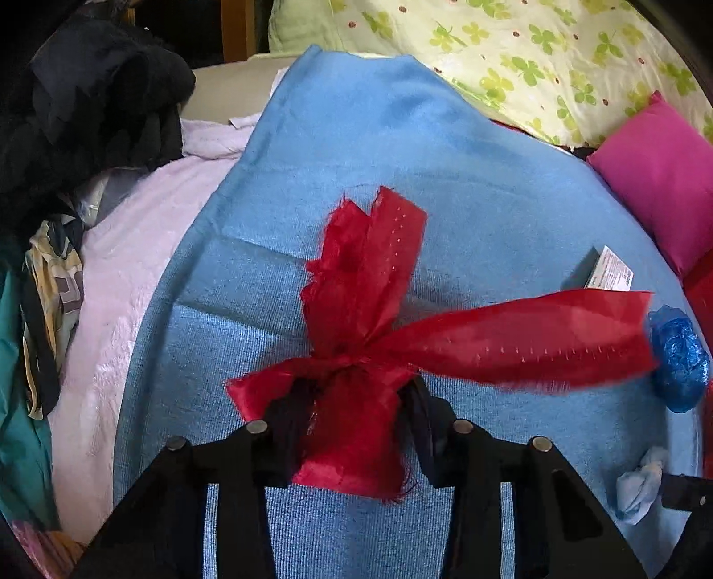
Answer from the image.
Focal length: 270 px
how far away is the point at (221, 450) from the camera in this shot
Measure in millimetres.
67mm

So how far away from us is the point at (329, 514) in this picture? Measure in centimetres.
9.3cm

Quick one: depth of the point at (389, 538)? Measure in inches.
3.5in

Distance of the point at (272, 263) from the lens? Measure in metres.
0.160m

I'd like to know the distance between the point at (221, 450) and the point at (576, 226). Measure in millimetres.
350mm

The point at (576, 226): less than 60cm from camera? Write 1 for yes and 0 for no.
1

